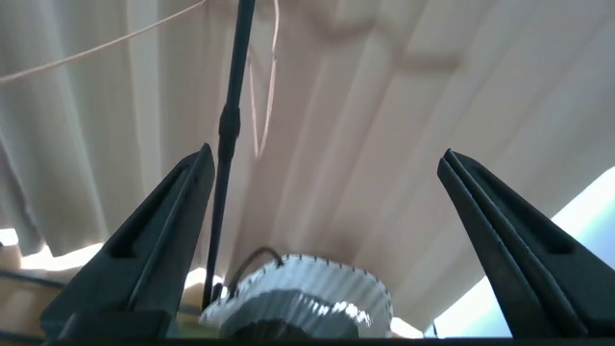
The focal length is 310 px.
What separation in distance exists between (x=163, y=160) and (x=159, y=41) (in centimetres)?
30.5

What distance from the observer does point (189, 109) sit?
69.7cm

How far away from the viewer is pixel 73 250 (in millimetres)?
1040

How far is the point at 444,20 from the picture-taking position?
0.58 metres

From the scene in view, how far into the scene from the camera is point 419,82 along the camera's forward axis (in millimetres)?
670

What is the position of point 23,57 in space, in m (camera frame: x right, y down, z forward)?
(-0.550, -0.229, 0.611)

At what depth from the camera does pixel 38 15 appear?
0.57m

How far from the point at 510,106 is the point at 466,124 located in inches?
3.90

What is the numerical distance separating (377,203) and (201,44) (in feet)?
2.03

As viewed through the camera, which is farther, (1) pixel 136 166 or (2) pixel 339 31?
(1) pixel 136 166

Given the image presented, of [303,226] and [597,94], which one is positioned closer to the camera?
[597,94]

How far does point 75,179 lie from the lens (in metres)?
0.84

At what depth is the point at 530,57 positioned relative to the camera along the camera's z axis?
2.086 feet

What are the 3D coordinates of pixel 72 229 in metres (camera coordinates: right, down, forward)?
(-0.726, 0.173, 0.977)

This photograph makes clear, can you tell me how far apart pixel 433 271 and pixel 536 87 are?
62.3cm

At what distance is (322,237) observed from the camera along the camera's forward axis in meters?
1.02

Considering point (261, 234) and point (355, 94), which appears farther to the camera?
point (261, 234)

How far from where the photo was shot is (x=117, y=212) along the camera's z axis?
92.9cm

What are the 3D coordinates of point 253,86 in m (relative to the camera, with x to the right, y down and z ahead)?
(-0.108, -0.183, 0.662)

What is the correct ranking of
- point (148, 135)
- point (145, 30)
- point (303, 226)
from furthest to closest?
point (303, 226)
point (148, 135)
point (145, 30)

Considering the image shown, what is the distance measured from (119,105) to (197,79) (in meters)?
0.19

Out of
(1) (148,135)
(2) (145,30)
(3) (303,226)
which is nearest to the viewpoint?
(2) (145,30)

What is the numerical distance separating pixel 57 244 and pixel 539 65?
1.42m
